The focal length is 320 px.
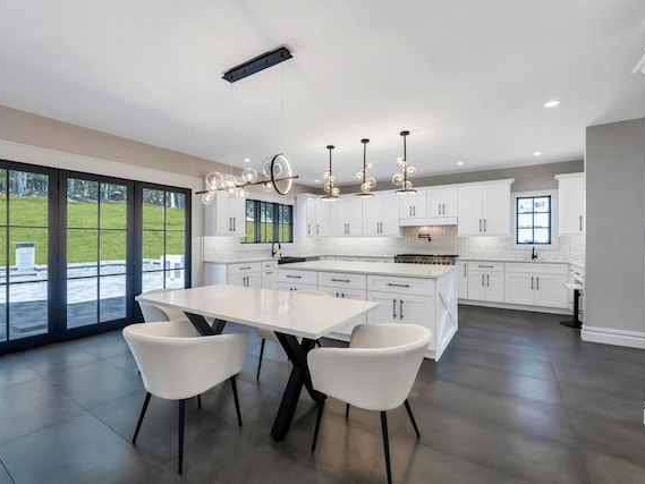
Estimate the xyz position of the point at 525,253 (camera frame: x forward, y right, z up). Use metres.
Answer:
(5.99, 3.78, -0.21)

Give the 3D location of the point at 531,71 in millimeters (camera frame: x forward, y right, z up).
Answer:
(2670, 1729, 1414)

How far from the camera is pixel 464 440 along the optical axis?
196 centimetres

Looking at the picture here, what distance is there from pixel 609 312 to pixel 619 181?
1520 mm

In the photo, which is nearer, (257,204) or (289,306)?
(289,306)

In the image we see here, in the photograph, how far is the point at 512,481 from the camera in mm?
1637

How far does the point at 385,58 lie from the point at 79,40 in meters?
2.20

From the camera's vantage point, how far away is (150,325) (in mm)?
2148

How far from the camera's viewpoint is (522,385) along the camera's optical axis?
8.93 feet

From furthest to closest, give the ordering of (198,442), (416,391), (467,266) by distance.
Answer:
(467,266), (416,391), (198,442)

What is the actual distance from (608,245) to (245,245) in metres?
5.52

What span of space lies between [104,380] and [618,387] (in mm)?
4393

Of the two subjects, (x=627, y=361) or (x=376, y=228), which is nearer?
(x=627, y=361)

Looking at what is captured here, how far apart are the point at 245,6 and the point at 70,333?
4.09 meters

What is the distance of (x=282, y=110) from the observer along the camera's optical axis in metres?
3.39

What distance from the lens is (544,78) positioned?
2.79 metres

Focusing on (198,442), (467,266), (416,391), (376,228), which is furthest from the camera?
(376,228)

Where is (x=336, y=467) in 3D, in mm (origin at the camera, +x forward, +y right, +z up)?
(1712, 70, -1223)

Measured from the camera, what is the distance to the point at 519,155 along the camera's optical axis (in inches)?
211

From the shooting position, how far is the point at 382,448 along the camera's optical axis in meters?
1.89

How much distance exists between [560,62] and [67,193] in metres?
5.18

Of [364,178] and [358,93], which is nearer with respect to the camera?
[358,93]

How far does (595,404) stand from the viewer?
7.97 feet
